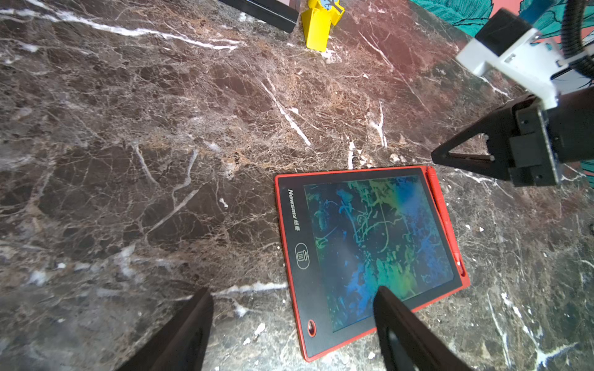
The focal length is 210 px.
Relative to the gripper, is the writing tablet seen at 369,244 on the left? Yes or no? No
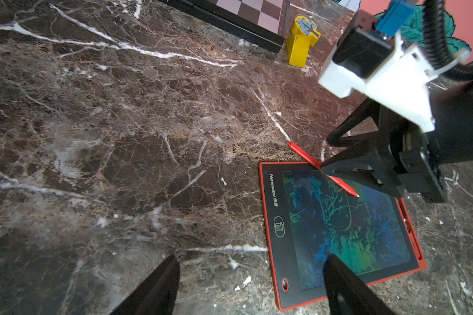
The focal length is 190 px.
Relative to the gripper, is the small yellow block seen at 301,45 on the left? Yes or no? No
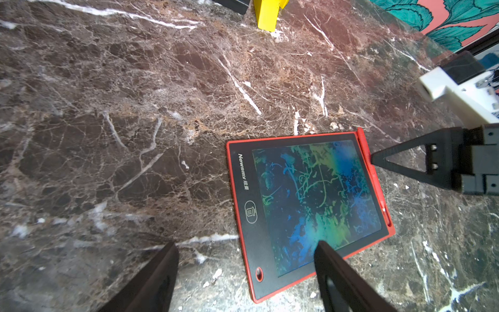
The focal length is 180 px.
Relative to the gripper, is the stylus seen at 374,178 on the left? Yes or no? No
